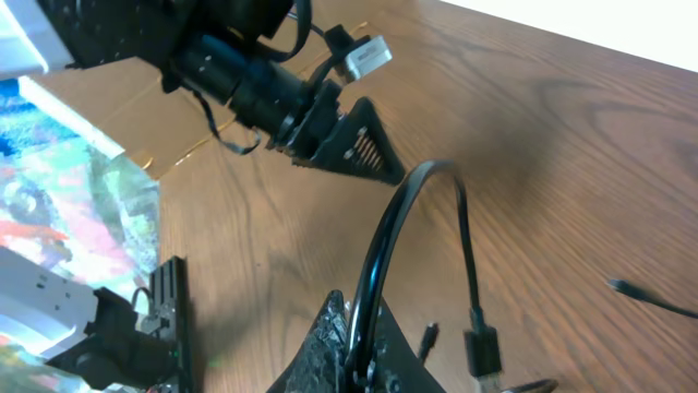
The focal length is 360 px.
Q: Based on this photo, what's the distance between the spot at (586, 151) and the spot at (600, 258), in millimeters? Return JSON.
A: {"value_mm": 138}
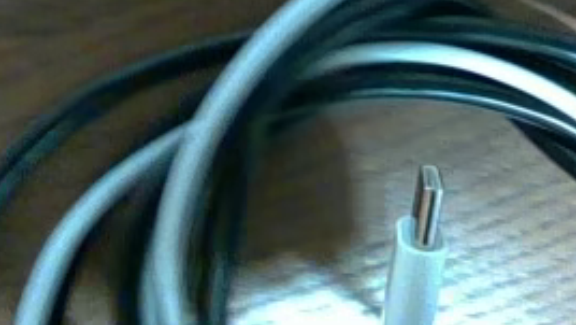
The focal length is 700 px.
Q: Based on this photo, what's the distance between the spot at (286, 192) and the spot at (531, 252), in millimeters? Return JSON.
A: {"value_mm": 45}
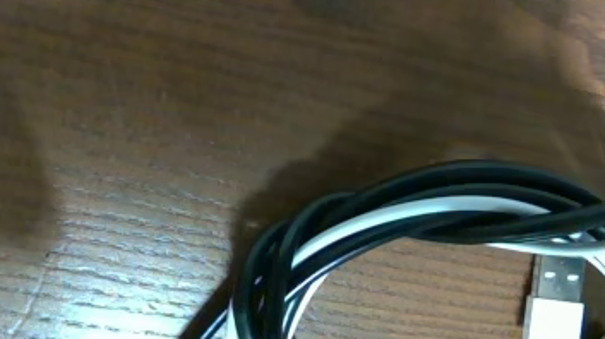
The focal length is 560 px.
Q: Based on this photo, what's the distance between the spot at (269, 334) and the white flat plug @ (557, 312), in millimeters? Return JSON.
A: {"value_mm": 80}
